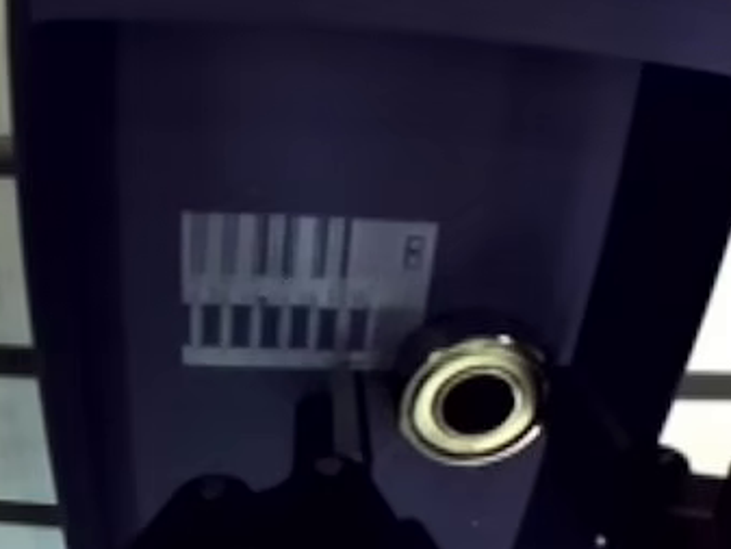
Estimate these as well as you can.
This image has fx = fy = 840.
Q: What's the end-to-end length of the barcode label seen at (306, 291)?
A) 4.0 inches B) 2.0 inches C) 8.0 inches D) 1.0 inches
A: B
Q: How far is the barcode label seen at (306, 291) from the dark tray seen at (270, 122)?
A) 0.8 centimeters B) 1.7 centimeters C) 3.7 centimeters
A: C
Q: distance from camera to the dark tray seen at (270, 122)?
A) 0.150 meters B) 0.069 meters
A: A
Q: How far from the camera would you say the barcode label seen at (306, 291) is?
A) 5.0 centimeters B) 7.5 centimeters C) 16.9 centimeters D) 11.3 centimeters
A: C
